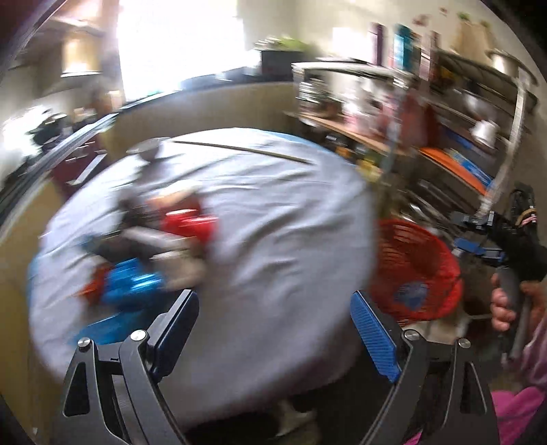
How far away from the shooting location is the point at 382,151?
2.039 ft

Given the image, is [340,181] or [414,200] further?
[414,200]

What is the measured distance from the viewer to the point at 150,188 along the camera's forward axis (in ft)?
1.407

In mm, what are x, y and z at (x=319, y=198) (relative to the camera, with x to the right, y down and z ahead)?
(84, -68, 375)

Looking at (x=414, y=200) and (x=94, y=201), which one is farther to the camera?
(x=414, y=200)

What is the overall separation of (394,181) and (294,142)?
409mm

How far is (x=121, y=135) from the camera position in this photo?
1.154 meters

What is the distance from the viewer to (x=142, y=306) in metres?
0.182

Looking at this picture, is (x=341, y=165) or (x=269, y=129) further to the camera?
(x=269, y=129)

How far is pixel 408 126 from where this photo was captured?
1.693ft

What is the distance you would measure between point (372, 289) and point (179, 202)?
311mm

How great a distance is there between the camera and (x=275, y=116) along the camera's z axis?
5.017 feet

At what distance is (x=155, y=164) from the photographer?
529 millimetres

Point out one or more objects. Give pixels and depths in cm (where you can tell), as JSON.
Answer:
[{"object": "grey cloth", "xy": [274, 212], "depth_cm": 34.6}, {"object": "red wrapper", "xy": [188, 224], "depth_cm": 26.4}, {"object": "red mesh basket", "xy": [414, 267]}, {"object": "metal rack", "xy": [444, 113]}, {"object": "blue wrapper", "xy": [133, 284], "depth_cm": 18.1}, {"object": "thin stick", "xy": [239, 149], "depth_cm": 55.8}]

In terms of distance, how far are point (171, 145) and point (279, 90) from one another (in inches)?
46.78

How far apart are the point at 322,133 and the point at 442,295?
1.189 m

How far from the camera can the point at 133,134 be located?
1.196m

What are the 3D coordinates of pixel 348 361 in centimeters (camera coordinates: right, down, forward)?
(8.9, 14.9, 20.4)
